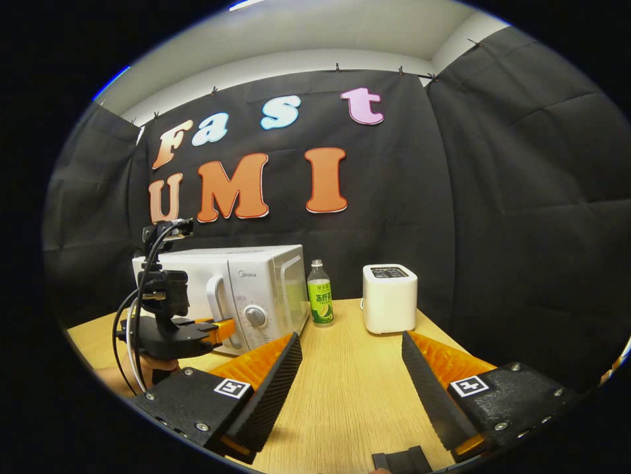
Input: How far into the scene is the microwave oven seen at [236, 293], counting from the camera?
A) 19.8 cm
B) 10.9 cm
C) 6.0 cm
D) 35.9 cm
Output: D
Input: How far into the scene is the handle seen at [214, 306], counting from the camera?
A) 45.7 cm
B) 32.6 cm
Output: B
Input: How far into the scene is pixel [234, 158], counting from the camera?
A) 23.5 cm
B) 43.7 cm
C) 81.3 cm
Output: C
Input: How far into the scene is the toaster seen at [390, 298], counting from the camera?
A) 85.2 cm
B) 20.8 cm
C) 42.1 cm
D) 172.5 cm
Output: C
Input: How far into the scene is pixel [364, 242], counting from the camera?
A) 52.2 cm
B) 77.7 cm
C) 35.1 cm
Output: B
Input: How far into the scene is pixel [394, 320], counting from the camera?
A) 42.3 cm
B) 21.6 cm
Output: A
